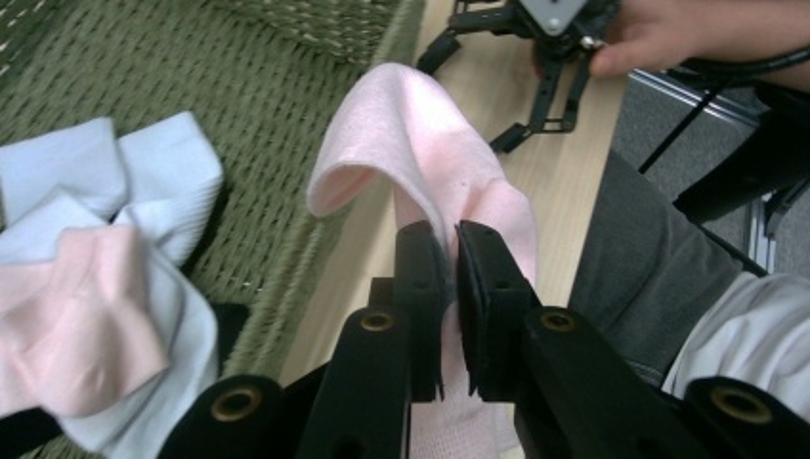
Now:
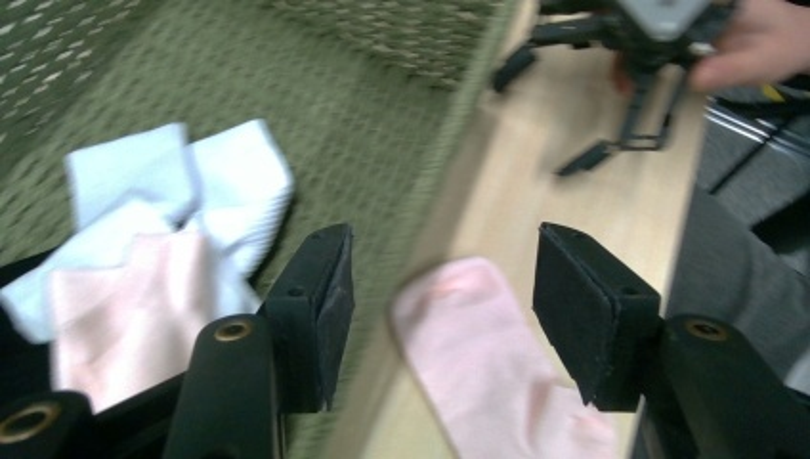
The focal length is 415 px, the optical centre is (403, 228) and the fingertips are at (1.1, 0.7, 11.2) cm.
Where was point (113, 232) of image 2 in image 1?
[43, 227]
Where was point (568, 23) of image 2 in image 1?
[484, 12]
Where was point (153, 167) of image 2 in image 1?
[81, 162]
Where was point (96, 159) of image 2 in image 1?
[22, 156]
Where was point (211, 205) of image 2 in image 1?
[141, 198]
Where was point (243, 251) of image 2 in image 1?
[176, 240]
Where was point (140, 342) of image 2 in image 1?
[73, 329]
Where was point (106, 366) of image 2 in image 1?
[40, 353]
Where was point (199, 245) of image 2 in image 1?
[130, 237]
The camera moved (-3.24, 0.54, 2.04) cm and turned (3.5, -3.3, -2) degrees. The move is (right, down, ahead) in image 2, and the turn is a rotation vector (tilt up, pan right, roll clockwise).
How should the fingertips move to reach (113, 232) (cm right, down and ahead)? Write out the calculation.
Match in image 1: (43, 227)
Lens distortion: small
Corrected for the turn = (43, 227) rotated by (-3.5, 3.3, 2) degrees = (82, 240)
Shift in x = 82 - 113 = -31 px
Pixels from centre = 82 - 403 = -321 px
Depth = (focal length · move right - pixels from centre · move ahead) / shift = (415 · (-3.24) - (-321) · 2.04) / (-31) = (-1344.6 - (-654.84)) / (-31) = -689.76 / (-31) = 22.3 cm
Right of the camera ≈ -15.7 cm
Down from the camera ≈ 0.2 cm
Offset = (right, down, depth) - fingertips = (-15.7, 0.2, 22.3) - (1.1, 0.7, 11.2) = (-16.8, -0.5, 11.1) cm
Would the fingertips close on that exact spot? no
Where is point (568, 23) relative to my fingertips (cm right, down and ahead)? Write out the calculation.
Match in image 1: (484, 12)
Lens distortion: small
Corrected for the turn = (484, 12) rotated by (-3.5, 3.3, 2) degrees = (513, 44)
Shift in x = 513 - 568 = -55 px
Pixels from centre = 513 - 403 = 110 px
Depth = (focal length · move right - pixels from centre · move ahead) / shift = (415 · (-3.24) - 110 · 2.04) / (-55) = (-1344.6 - 224.4) / (-55) = -1569 / (-55) = 28.5 cm
Right of the camera ≈ 11.4 cm
Down from the camera ≈ -14.2 cm
Offset = (right, down, depth) - fingertips = (11.4, -14.2, 28.5) - (1.1, 0.7, 11.2) = (10.3, -14.9, 17.3) cm
Would the fingertips close on that exact spot? no
